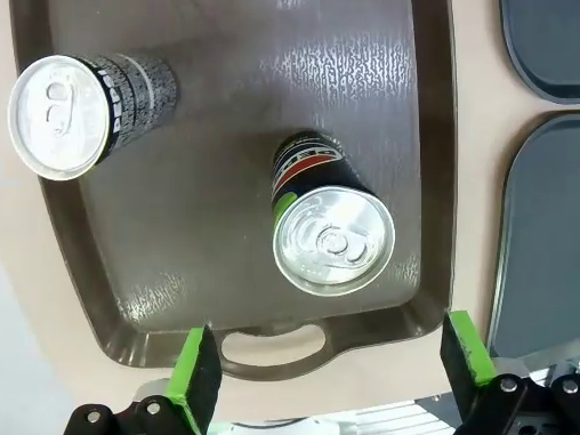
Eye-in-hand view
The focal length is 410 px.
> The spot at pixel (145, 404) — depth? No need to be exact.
around 11 cm
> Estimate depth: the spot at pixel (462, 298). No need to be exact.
around 33 cm
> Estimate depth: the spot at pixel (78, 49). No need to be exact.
around 24 cm
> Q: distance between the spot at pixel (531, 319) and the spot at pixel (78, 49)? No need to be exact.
around 45 cm
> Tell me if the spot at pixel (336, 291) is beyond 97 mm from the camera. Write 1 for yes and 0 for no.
1
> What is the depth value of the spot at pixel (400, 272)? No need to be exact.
around 32 cm
